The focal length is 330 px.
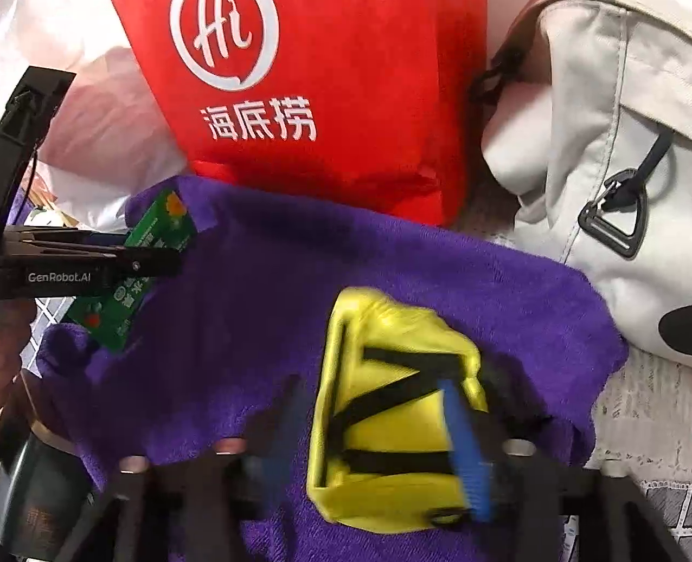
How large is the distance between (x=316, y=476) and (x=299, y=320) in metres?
0.092

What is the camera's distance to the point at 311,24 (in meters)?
0.117

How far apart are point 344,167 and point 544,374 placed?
148 millimetres

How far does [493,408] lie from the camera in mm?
127

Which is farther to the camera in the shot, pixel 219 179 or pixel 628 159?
pixel 219 179

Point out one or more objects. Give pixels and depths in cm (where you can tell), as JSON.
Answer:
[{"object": "green packet", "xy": [156, 225], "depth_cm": 24.1}, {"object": "white Nike backpack", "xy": [666, 189]}, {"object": "red bag", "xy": [314, 65], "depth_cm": 13.5}]

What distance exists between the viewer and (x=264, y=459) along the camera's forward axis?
0.071 meters

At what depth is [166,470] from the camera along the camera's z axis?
0.231 feet

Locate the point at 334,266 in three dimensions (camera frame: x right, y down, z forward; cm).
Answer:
(-0.7, -0.9, 20.6)

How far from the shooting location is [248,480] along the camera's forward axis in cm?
6.8

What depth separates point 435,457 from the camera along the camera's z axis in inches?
4.79

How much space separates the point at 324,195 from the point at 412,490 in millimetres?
170

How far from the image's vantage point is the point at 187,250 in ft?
0.840

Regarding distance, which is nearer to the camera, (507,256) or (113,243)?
(507,256)

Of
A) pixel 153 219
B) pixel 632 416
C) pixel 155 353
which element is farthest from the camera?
pixel 153 219

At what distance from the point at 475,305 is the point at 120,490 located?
6.60 inches

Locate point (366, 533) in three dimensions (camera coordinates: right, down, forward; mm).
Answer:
(7, 111, 117)

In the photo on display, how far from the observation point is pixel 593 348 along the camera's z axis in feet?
0.364
